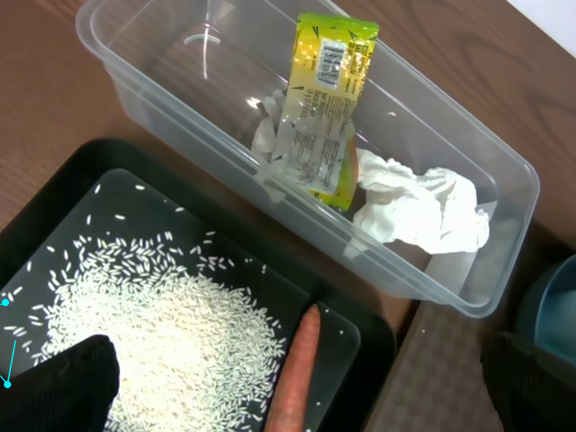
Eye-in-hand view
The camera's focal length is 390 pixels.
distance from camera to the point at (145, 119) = 29 cm.
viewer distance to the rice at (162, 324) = 29 cm.
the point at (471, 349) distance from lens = 35 cm.
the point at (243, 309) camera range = 30 cm.
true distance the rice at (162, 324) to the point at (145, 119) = 15 cm.
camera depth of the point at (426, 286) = 25 cm.
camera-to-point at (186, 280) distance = 30 cm.
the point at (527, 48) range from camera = 46 cm.
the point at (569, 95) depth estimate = 46 cm.
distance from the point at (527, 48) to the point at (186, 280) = 47 cm.
